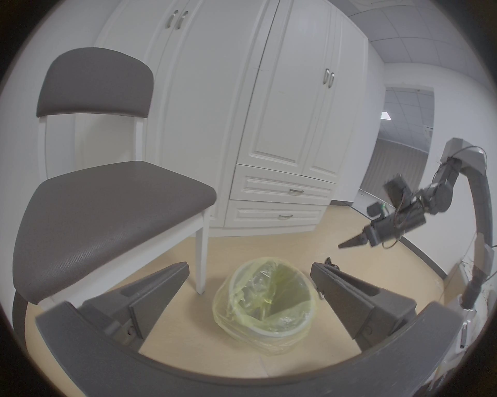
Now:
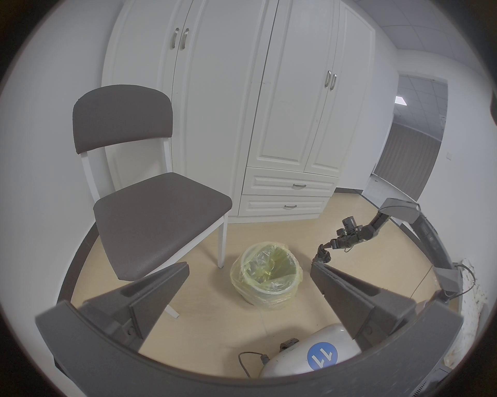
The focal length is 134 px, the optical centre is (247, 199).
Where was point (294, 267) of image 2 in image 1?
[307, 290]
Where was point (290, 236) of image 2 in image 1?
[287, 251]
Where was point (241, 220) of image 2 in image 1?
[228, 232]
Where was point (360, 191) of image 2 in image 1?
[350, 204]
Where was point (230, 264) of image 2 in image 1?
[213, 292]
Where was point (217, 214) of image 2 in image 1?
[191, 207]
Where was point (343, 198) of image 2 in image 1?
[336, 210]
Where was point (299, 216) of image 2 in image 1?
[294, 228]
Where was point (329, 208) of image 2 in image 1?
[323, 220]
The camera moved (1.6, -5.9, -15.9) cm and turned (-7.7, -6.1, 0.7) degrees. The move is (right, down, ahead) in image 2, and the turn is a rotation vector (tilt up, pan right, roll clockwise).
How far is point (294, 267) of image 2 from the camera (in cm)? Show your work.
Same point in image 1: (307, 290)
Lens distortion: too large to triangulate
Depth ≈ 48.2 cm
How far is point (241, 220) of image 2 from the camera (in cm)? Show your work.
Same point in image 1: (228, 232)
Lens distortion: small
Without the rotation = (228, 232) rotated by (7.7, 6.1, -0.7) degrees = (243, 213)
Disparity in y = 213 - 220 = -7 px, too small to triangulate
Depth ≈ 96.8 cm
